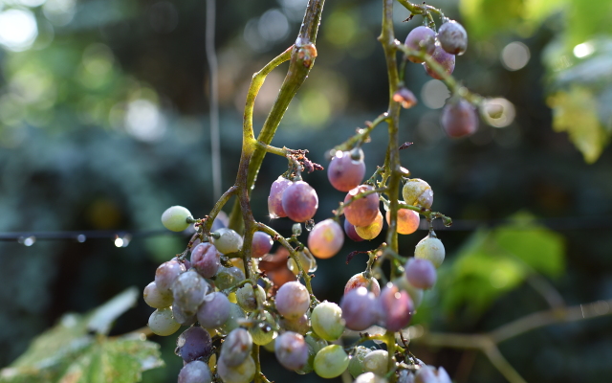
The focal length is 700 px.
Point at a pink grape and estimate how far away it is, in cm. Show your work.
Position in the image: (361, 206)
Opposite edges: (357, 225), (366, 185)
Apparent span = sqrt((366 - 357)**2 + (225 - 185)**2) = 41 px
Real span ~ 1.4 cm
Depth = focal length * real span / apparent span = 700 * 1.4 / 41 = 23.9 cm
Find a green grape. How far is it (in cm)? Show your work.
Position in the image: (327, 321)
Opposite edges: (321, 303), (334, 340)
Apparent span = sqrt((334 - 321)**2 + (340 - 303)**2) = 39 px
Real span ~ 1.3 cm
Depth = focal length * real span / apparent span = 700 * 1.3 / 39 = 23.3 cm
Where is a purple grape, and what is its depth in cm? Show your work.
Position in the image: (394, 308)
Opposite edges: (391, 283), (397, 330)
Apparent span = sqrt((397 - 391)**2 + (330 - 283)**2) = 47 px
Real span ~ 1.4 cm
Depth = focal length * real span / apparent span = 700 * 1.4 / 47 = 20.9 cm
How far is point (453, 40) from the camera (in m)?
0.232
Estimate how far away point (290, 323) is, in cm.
24.8
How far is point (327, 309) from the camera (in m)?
0.238
